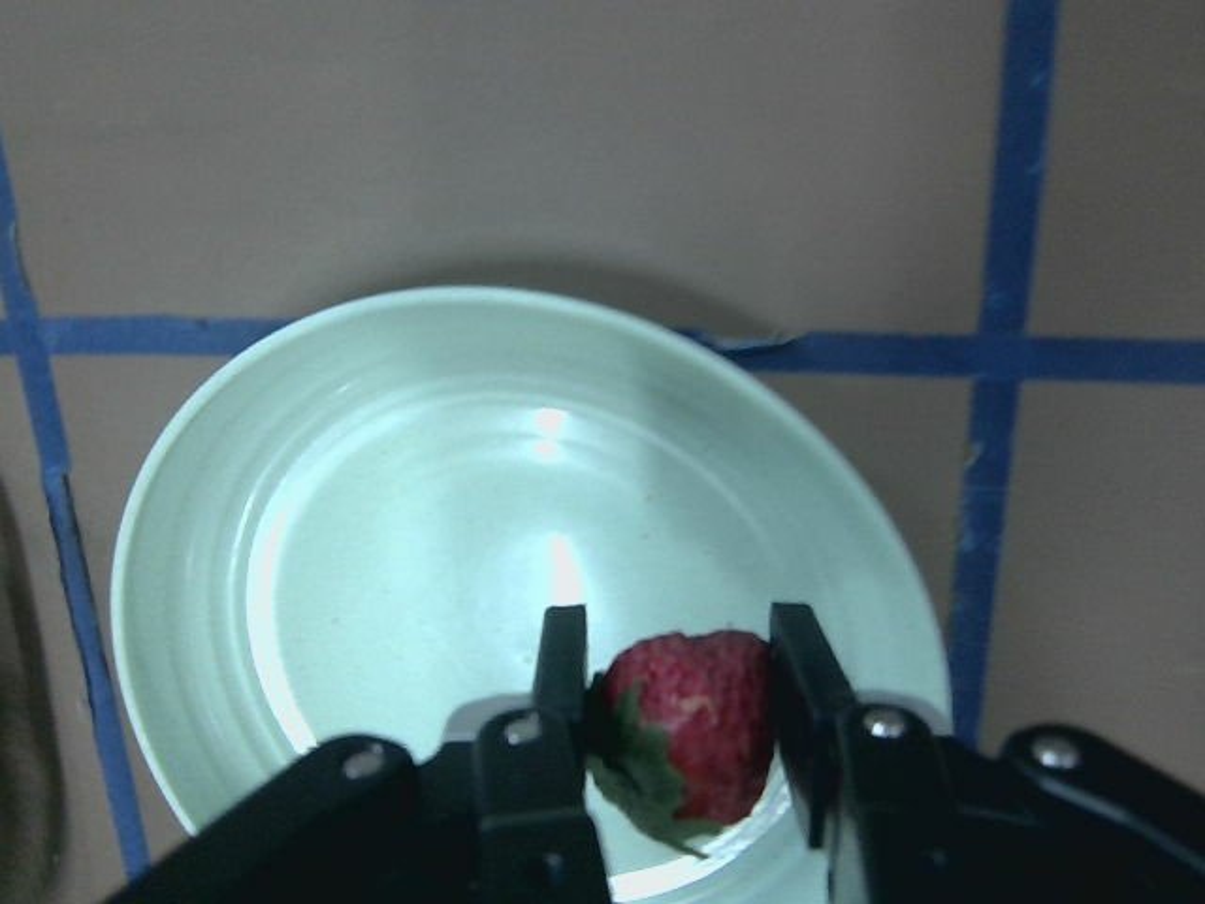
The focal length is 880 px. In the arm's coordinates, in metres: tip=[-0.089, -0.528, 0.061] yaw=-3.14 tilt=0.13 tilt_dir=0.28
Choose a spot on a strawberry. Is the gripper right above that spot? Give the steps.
Strawberry: at (680, 733)
Where the gripper would land: (680, 662)
Error right in the picture ≈ 0.002 m
Error up in the picture ≈ 0.003 m
Picture right, in the arm's axes = (cos(yaw), sin(yaw)) = (cos(-3.14), sin(-3.14)) = (-1.000, -0.002)
Picture up, in the arm's axes = (-sin(yaw), cos(yaw)) = (0.002, -1.000)
Move = error right × picture right + error up × picture up = 0.002 × (-1.000, -0.002) + 0.003 × (0.002, -1.000) = (-0.002, -0.003) m
Target = tip + move = (-0.089, -0.528) + (-0.002, -0.003) = (-0.091, -0.531) m
Distance to move = √((-0.002)² + (-0.003)²) = 0.004 m
Lined up (within 0.02 m)? 0.004 < 0.02, so yes
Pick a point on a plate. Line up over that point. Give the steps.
Plate: at (428, 466)
Where the gripper would land: (680, 662)
Error right in the picture ≈ -0.065 m
Error up in the picture ≈ 0.021 m
Picture right, in the arm's axes = (cos(yaw), sin(yaw)) = (cos(-3.14), sin(-3.14)) = (-1.000, -0.002)
Picture up, in the arm's axes = (-sin(yaw), cos(yaw)) = (0.002, -1.000)
Move = error right × picture right + error up × picture up = -0.065 × (-1.000, -0.002) + 0.021 × (0.002, -1.000) = (0.065, -0.021) m
Target = tip + move = (-0.089, -0.528) + (0.065, -0.021) = (-0.024, -0.549) m
Distance to move = √(0.065² + (-0.021)²) = 0.068 m
Lined up before moving (within 0.02 m)? 0.068 ≥ 0.02, so no
